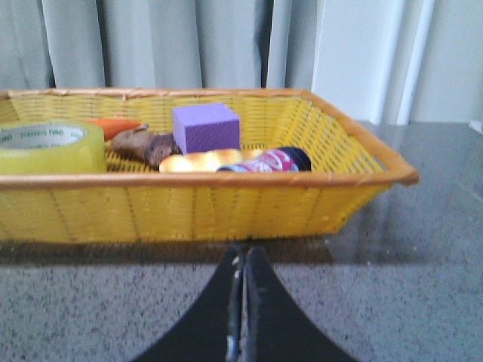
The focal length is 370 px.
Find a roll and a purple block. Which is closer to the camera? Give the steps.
Roll: at (71, 146), depth ≈ 31.6 cm
Purple block: at (204, 127), depth ≈ 37.0 cm
Comparison: 31.6 < 37.0
Closer: roll
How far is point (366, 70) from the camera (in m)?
0.64
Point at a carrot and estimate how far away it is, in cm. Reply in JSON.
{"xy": [113, 126], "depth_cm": 43.6}
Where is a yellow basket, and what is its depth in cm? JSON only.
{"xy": [131, 203], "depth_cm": 23.7}
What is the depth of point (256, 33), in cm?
60.4
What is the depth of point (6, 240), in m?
0.27
